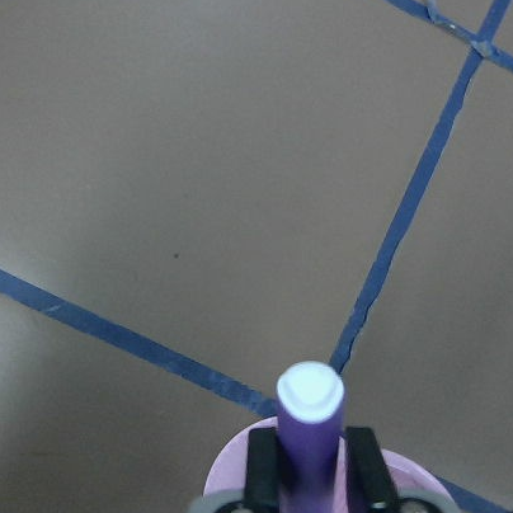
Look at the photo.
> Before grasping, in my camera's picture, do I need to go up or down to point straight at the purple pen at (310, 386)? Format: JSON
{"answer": "up"}
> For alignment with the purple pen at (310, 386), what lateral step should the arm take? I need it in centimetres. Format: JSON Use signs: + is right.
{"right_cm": -0.2}
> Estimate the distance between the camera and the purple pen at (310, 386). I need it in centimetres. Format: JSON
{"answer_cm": 13.4}
